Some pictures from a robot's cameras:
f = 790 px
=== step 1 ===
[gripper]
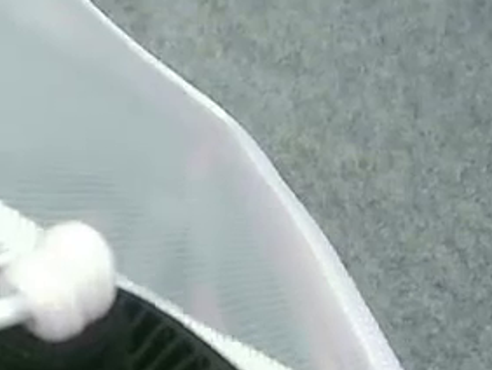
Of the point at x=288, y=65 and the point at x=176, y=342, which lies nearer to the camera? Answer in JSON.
{"result": "point at x=176, y=342"}

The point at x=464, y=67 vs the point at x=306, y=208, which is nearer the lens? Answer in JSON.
{"result": "point at x=306, y=208"}

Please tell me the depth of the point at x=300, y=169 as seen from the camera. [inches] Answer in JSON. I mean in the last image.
{"result_in": 13.9}

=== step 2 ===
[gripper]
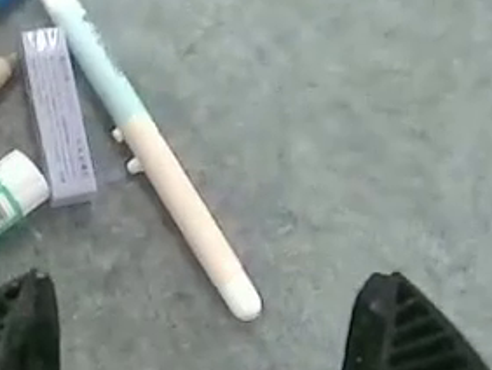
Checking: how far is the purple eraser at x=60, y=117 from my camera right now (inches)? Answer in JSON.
{"result_in": 10.4}

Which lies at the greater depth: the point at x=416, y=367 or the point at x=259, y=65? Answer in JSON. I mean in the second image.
{"result": "point at x=259, y=65"}

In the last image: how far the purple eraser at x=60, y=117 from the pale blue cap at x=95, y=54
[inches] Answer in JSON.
{"result_in": 1.1}

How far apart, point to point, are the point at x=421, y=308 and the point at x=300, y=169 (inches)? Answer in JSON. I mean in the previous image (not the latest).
{"result_in": 3.1}

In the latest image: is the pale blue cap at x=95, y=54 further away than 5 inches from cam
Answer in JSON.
{"result": true}

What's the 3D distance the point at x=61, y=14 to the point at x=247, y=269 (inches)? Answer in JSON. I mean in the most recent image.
{"result_in": 4.4}

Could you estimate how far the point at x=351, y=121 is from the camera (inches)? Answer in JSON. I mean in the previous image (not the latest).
{"result_in": 14.6}

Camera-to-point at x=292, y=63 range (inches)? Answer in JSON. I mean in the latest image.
{"result_in": 12.4}

